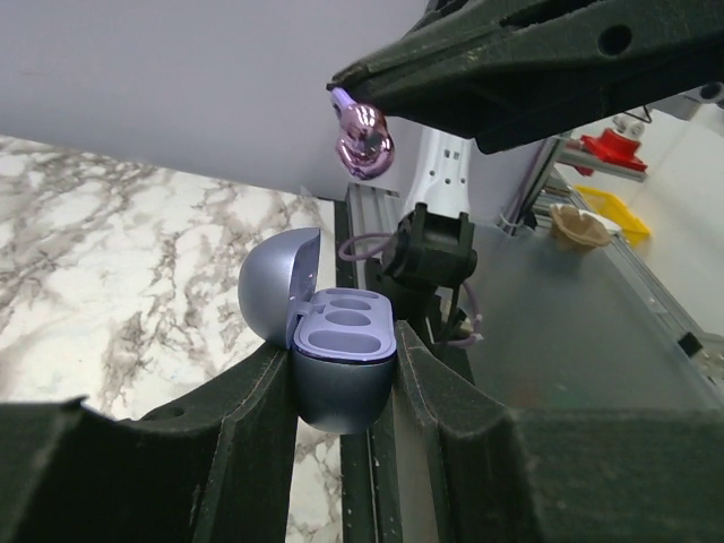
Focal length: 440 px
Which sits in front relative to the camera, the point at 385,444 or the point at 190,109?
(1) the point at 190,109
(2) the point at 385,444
(2) the point at 385,444
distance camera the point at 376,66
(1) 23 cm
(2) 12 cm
(2) 12 cm
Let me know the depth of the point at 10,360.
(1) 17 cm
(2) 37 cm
(2) 37 cm
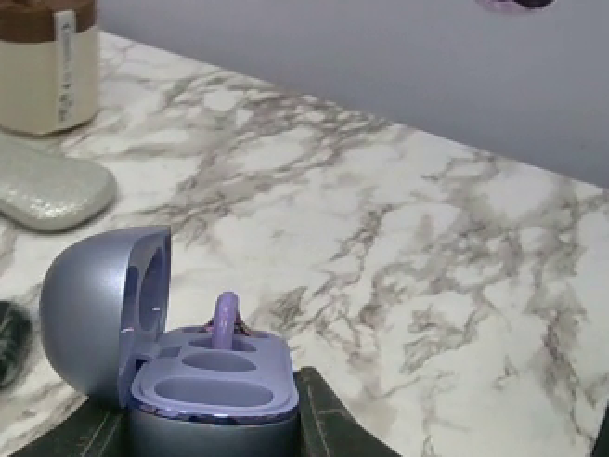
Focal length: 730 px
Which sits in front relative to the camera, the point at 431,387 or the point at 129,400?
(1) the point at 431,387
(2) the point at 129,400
(2) the point at 129,400
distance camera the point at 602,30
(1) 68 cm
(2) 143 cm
(1) 68 cm
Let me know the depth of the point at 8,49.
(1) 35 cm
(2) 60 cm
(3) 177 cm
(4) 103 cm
(2) 60 cm
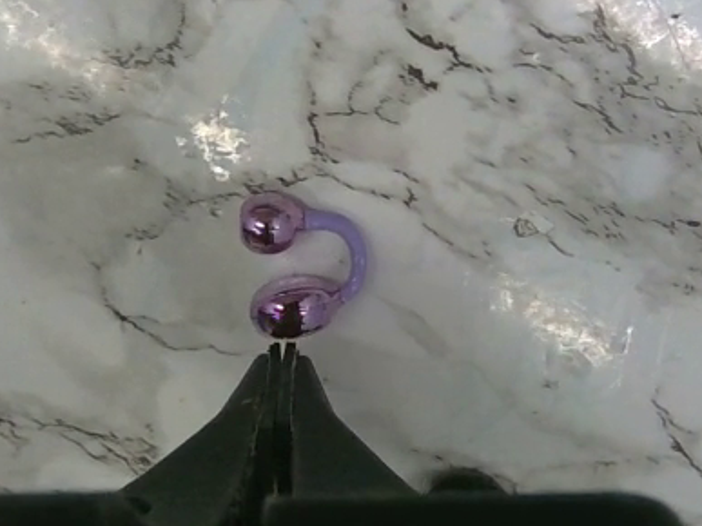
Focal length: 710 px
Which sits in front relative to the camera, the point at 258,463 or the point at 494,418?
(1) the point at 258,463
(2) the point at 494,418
(1) the point at 258,463
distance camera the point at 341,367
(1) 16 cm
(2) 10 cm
(1) 16 cm
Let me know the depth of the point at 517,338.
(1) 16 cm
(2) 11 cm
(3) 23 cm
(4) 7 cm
(1) 16 cm
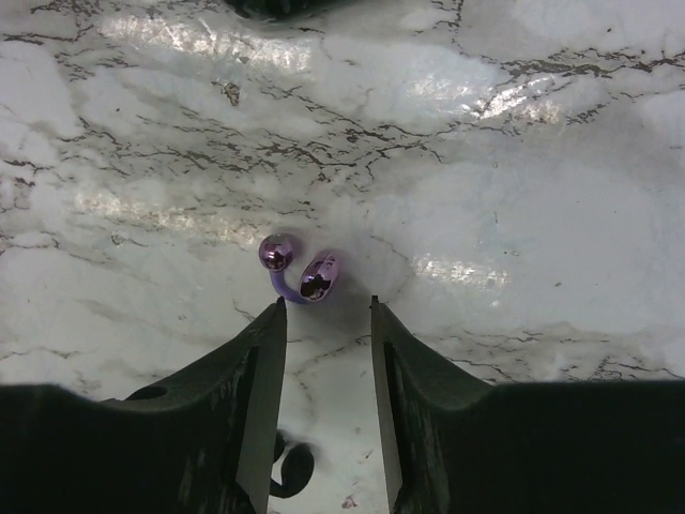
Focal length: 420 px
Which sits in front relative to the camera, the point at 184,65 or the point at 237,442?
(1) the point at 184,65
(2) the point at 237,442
(2) the point at 237,442
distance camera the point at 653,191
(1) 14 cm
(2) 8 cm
(1) 14 cm
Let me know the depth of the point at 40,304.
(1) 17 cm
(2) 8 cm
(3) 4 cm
(1) 17 cm
